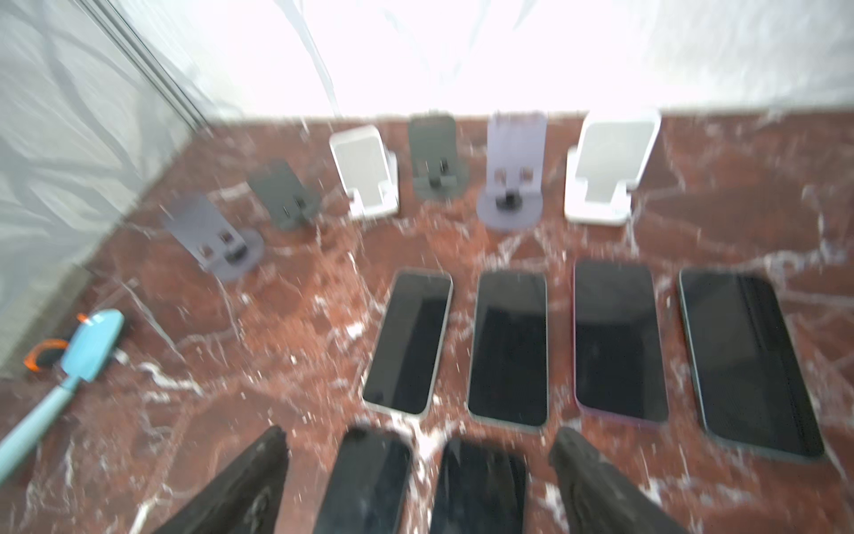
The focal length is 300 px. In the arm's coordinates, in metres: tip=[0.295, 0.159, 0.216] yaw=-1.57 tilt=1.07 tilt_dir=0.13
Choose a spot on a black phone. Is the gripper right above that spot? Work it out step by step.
Black phone: pixel (748, 381)
Going straight down, the gripper lands at: (466, 468)
Error right in the picture ≈ 0.235 m
Error up in the picture ≈ 0.052 m
Picture right, in the arm's axes = (cos(yaw), sin(yaw)) = (cos(-1.57), sin(-1.57)) = (0.001, -1.000)
Picture up, in the arm's axes = (-sin(yaw), cos(yaw)) = (1.000, 0.001)
Move = error right × picture right + error up × picture up = 0.235 × (0.001, -1.000) + 0.052 × (1.000, 0.001) = (0.052, -0.235) m
Target = tip + move = (0.295, 0.159) + (0.052, -0.235) = (0.347, -0.076) m
Length of the move = √(0.052² + (-0.235)²) = 0.241 m
Lined up (within 0.02 m)? 0.241 ≥ 0.02, so no
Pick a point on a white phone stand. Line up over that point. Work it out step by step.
White phone stand: pixel (606, 163)
Going straight down, the gripper lands at: (466, 468)
Error right in the picture ≈ 0.179 m
Error up in the picture ≈ 0.251 m
Picture right, in the arm's axes = (cos(yaw), sin(yaw)) = (cos(-1.57), sin(-1.57)) = (0.001, -1.000)
Picture up, in the arm's axes = (-sin(yaw), cos(yaw)) = (1.000, 0.001)
Move = error right × picture right + error up × picture up = 0.179 × (0.001, -1.000) + 0.251 × (1.000, 0.001) = (0.251, -0.179) m
Target = tip + move = (0.295, 0.159) + (0.251, -0.179) = (0.546, -0.020) m
Length of the move = √(0.251² + (-0.179)²) = 0.308 m
Lined up before the move (within 0.02 m)? 0.308 ≥ 0.02, so no
